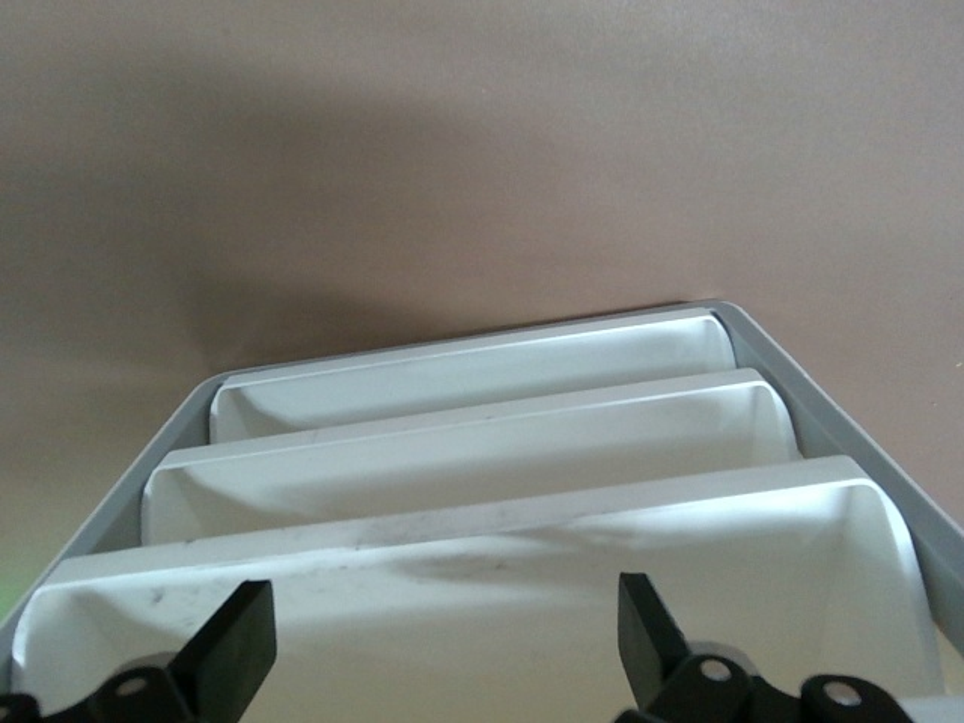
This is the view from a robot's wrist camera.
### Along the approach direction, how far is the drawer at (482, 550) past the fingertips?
0.7 cm

